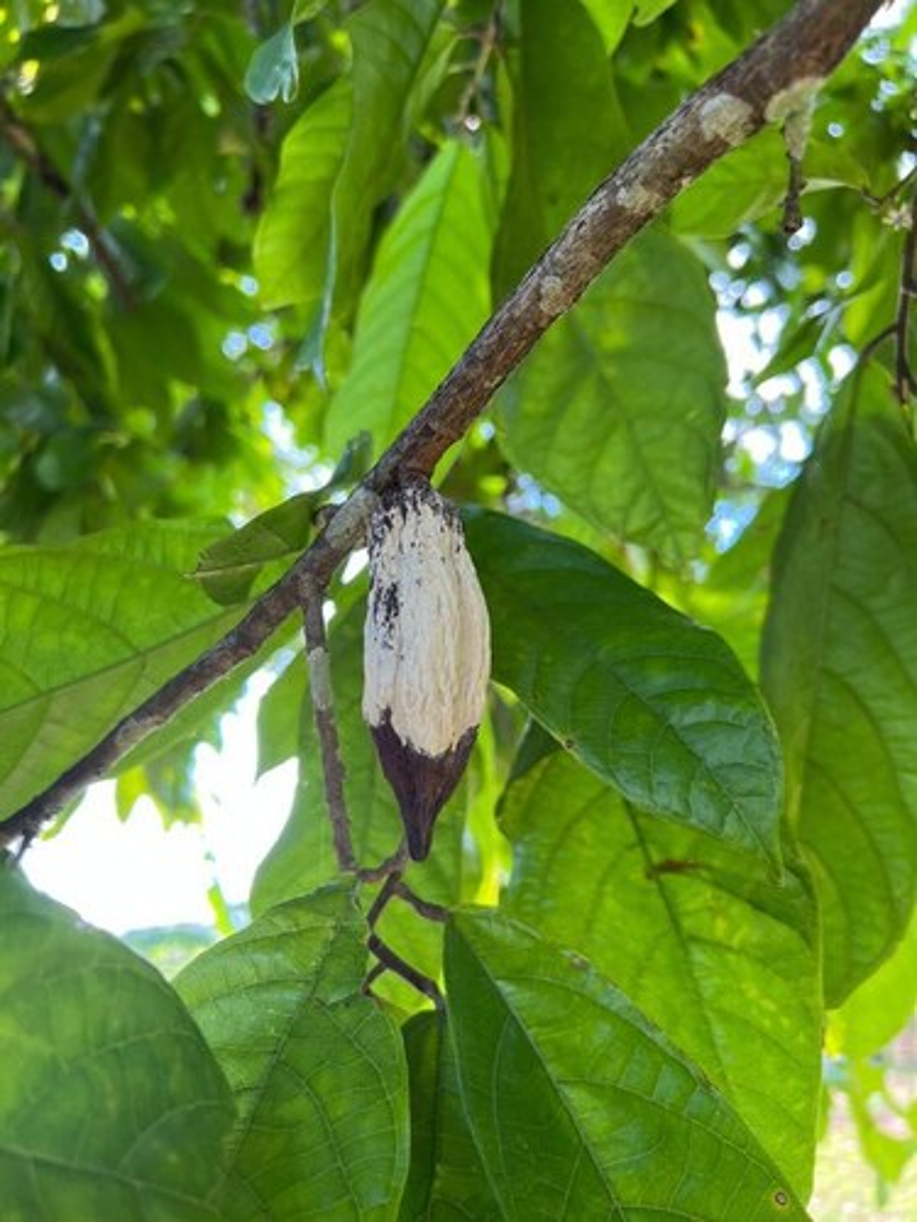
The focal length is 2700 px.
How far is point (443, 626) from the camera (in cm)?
95.1
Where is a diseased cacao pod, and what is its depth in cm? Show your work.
Pixel: (421, 651)
Edges: (416, 480), (421, 856)
Size in the image = √((421 - 416)² + (856 - 480)²) = 376 px
Real size ≈ 13.4 cm
Depth = focal length × real size / size in the image = 2700 × 13.4 / 376 = 96.2 cm
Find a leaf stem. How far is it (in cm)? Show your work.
Pixel: (326, 727)
Edges: (309, 587), (346, 871)
Size in the image = √((346 - 309)² + (871 - 587)²) = 286 px
Real size ≈ 10.7 cm
Depth = focal length × real size / size in the image = 2700 × 10.7 / 286 = 101.0 cm
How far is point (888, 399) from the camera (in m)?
1.371
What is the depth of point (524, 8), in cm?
136.7
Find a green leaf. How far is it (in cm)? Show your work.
Pixel: (683, 942)
Edges: (526, 775), (815, 1127)
Size in the image = √((815 - 526)² + (1127 - 775)²) = 455 px
Real size ≈ 20.7 cm
Depth = focal length × real size / size in the image = 2700 × 20.7 / 455 = 122.8 cm
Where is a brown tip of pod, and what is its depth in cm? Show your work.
Pixel: (421, 780)
Edges: (387, 717), (426, 856)
Size in the image = √((426 - 387)² + (856 - 717)²) = 144 px
Real size ≈ 5.2 cm
Depth = focal length × real size / size in the image = 2700 × 5.2 / 144 = 97.5 cm
